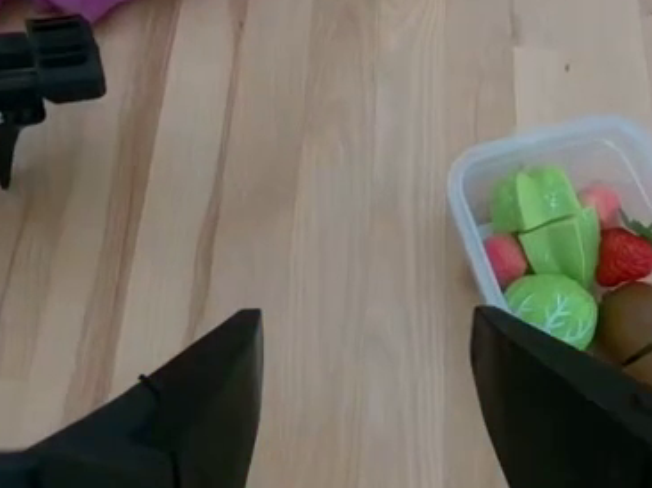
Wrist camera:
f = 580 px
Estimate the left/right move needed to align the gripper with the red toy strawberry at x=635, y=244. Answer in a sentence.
Compared with the fingertips, the red toy strawberry at x=635, y=244 sits off to the side by 168 mm to the right.
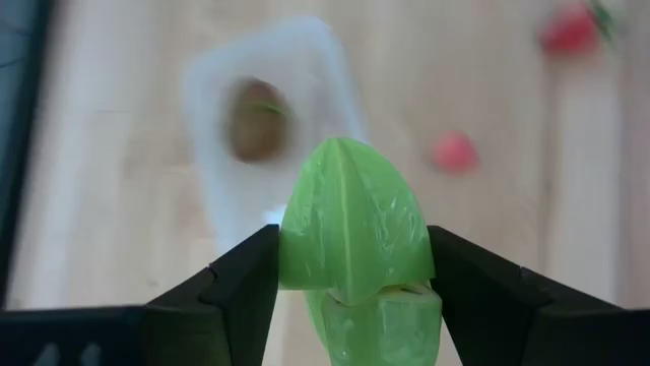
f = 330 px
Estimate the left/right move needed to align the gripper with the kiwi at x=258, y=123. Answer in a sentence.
Compared with the fingertips, the kiwi at x=258, y=123 sits off to the side by 62 mm to the left.
